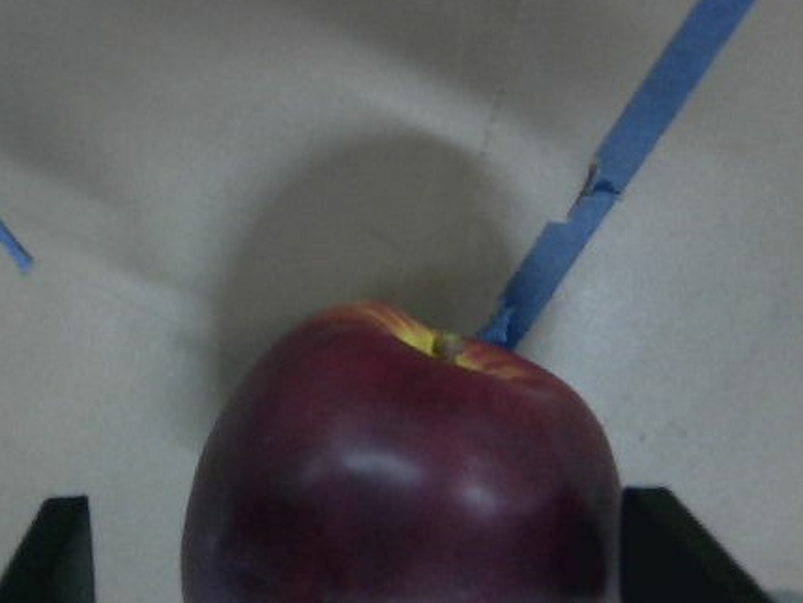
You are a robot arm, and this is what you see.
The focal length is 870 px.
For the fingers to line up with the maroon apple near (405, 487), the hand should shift 0.7 cm to the right.
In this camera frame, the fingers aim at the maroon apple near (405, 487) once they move up.
